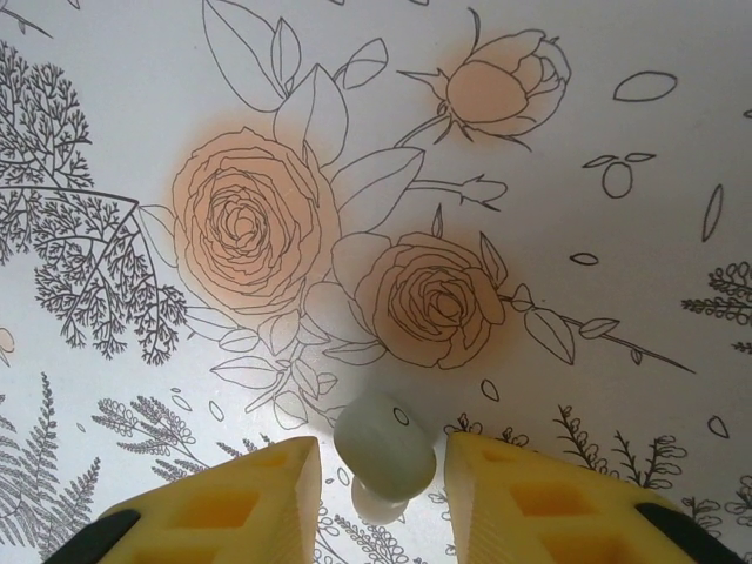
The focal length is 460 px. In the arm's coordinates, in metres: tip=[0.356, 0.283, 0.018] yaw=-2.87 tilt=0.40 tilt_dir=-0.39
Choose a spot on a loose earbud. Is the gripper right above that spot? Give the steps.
Loose earbud: at (384, 450)
Going straight down, the gripper lands at: (385, 456)
Gap right in the picture ≈ 0.003 m
Gap up in the picture ≈ 0.006 m
Picture right, in the arm's axes = (cos(yaw), sin(yaw)) = (cos(-2.87), sin(-2.87)) = (-0.963, -0.268)
Picture up, in the arm's axes = (-sin(yaw), cos(yaw)) = (0.268, -0.963)
Move = gap right × picture right + gap up × picture up = 0.003 × (-0.963, -0.268) + 0.006 × (0.268, -0.963) = (-0.001, -0.007) m
Target = tip + move = (0.356, 0.283) + (-0.001, -0.007) = (0.355, 0.276) m
Length of the move = √((-0.001)² + (-0.007)²) = 0.007 m
Lined up (within 0.02 m)? 0.007 < 0.02, so yes
